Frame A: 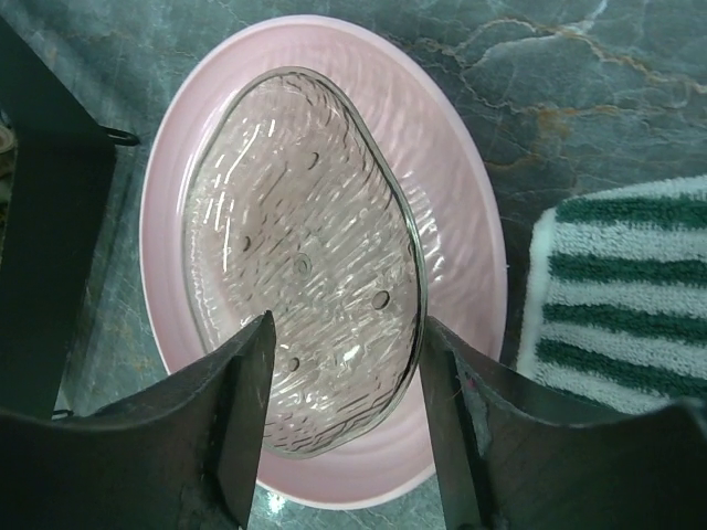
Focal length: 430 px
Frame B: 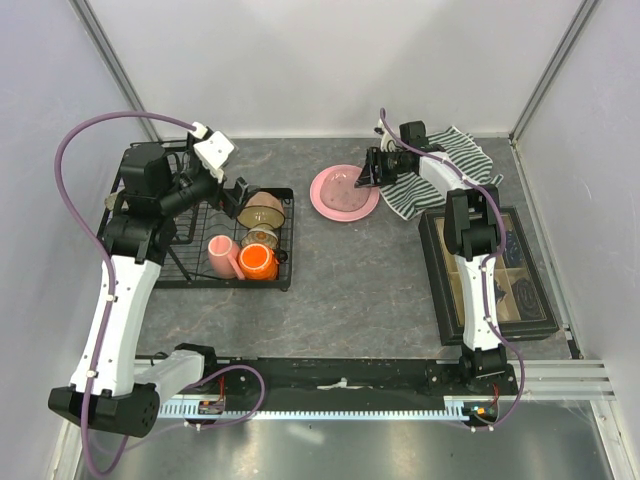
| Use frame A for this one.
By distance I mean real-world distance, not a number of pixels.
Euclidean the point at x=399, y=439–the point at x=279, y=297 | 0.077 metres |
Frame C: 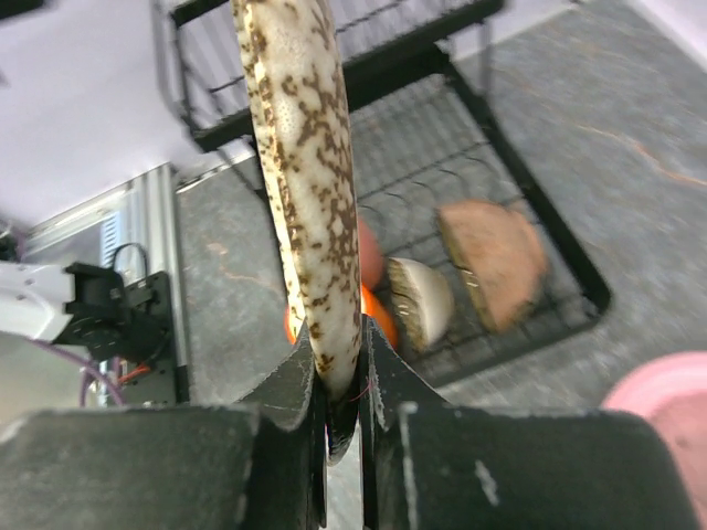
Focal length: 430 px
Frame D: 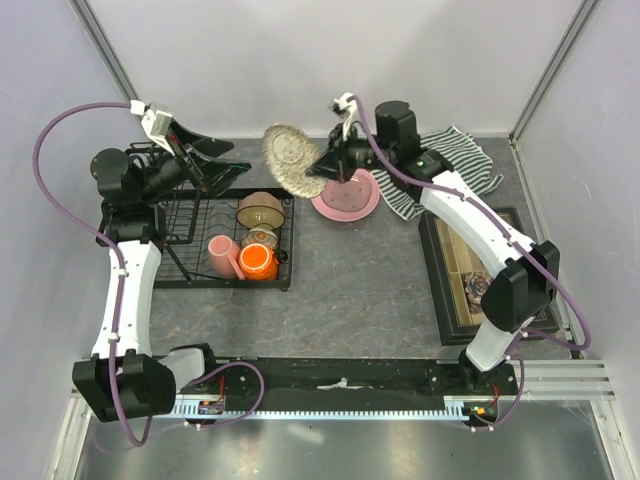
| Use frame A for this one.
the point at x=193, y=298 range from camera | 0.235 metres |
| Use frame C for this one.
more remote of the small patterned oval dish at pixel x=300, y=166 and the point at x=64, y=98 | the point at x=64, y=98 |
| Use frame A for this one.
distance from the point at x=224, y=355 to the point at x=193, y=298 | 0.140 metres |
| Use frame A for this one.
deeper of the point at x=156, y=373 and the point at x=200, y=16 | the point at x=156, y=373 |
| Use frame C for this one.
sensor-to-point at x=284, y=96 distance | 0.077 metres |
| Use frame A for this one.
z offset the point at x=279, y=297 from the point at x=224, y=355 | 0.087 metres |
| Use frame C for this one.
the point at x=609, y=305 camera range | 0.361 metres |
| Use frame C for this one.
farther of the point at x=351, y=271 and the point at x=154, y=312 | the point at x=154, y=312 |
